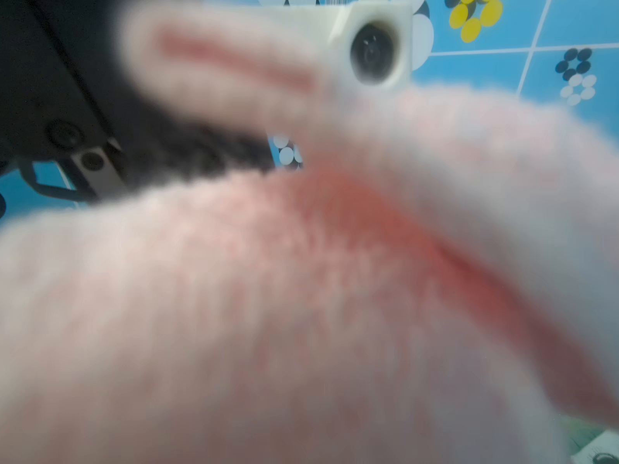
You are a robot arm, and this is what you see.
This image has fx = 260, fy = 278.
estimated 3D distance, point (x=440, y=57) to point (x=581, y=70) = 196mm.
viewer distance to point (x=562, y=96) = 371mm.
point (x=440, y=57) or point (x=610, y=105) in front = Point (x=610, y=105).
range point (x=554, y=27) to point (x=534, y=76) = 58mm.
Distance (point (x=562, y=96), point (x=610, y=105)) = 56mm.
